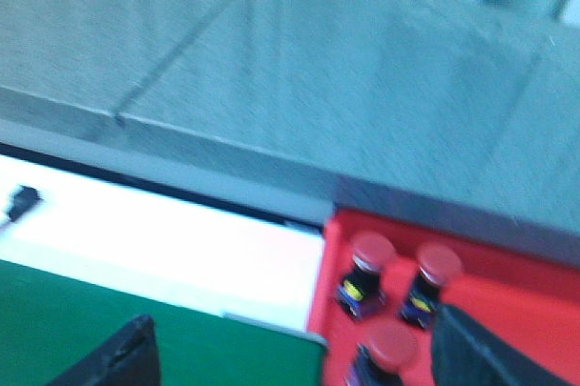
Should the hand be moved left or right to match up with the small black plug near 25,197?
Left
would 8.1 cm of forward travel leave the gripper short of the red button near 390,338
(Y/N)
Y
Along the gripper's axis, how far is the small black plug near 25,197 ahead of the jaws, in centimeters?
Approx. 35.0 cm
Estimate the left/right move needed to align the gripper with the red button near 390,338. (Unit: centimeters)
Right: 6.6 cm
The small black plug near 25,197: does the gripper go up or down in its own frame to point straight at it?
Down
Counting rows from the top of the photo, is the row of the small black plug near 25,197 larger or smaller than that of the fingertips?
Smaller
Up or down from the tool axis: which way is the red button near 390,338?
Down
